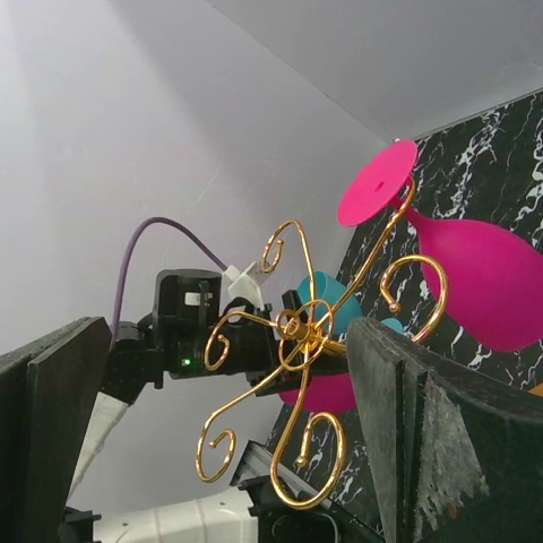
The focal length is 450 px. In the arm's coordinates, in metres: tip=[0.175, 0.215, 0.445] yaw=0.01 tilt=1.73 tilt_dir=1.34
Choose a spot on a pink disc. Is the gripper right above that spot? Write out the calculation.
Pink disc: at (380, 180)
Where the gripper would land: right of the picture
Offset right in the picture ≈ 0.043 m (measured in the arm's xy plane; from this camera angle, the point appears left of the landing spot)
Offset up in the picture ≈ 0.184 m
Picture right, in the arm's axes = (cos(yaw), sin(yaw)) = (cos(0.01), sin(0.01)) = (1.000, 0.010)
Picture up, in the arm's axes = (-sin(yaw), cos(yaw)) = (-0.010, 1.000)
Move = offset right × picture right + offset up × picture up = 0.043 × (1.000, 0.010) + 0.184 × (-0.010, 1.000) = (0.041, 0.184) m
Target = tip + move = (0.175, 0.215) + (0.041, 0.184) = (0.216, 0.399) m
Length of the move = √(0.041² + 0.184²) = 0.189 m
Lined up (within 0.02 m)? 0.189 ≥ 0.02, so no
